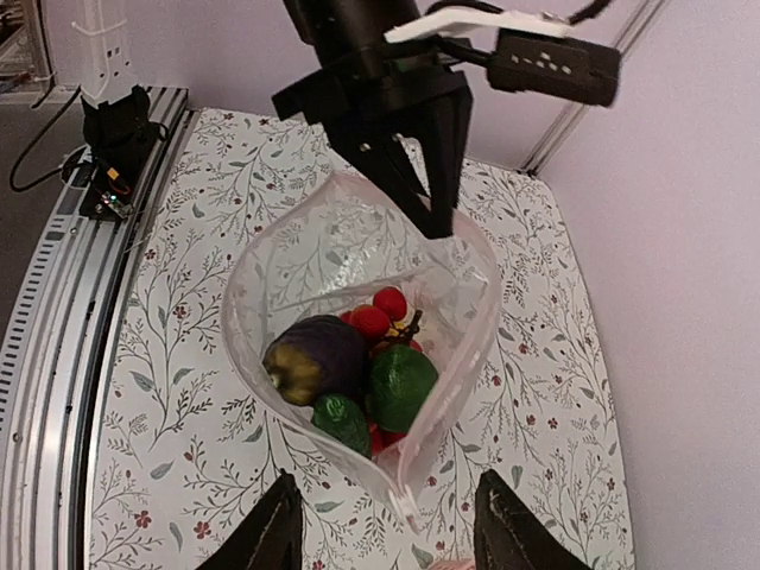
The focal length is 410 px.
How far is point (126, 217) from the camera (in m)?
0.46
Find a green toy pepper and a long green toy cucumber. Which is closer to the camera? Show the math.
Green toy pepper: pixel (401, 382), depth: about 31.4 cm
Long green toy cucumber: pixel (342, 419), depth: about 23.5 cm
Depths: 23.5 < 31.4
Closer: long green toy cucumber
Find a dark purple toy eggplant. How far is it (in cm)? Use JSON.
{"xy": [306, 356], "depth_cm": 24.6}
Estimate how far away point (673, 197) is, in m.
0.49
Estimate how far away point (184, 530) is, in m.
0.32
